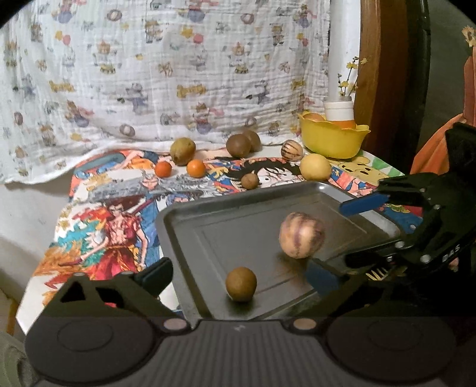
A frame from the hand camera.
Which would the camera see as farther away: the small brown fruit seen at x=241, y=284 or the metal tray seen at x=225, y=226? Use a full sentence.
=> From the camera's viewpoint, the farther of the small brown fruit seen at x=241, y=284 and the metal tray seen at x=225, y=226 is the metal tray.
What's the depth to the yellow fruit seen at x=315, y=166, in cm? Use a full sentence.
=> Relative to the camera, the yellow fruit seen at x=315, y=166 sits at a depth of 39.9 cm.
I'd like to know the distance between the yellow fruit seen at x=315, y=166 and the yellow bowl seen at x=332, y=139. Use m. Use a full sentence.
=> Between the yellow fruit seen at x=315, y=166 and the yellow bowl seen at x=332, y=139, the distance is 0.164 m.
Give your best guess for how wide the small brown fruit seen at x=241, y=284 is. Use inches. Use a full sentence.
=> A grasp on the small brown fruit seen at x=241, y=284 requires a jaw opening of about 1.1 in.
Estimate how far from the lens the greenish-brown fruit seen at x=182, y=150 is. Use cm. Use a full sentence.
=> The greenish-brown fruit seen at x=182, y=150 appears at a camera distance of 42.6 cm.
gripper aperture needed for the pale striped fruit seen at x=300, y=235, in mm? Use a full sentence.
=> The width of the pale striped fruit seen at x=300, y=235 is 46 mm.
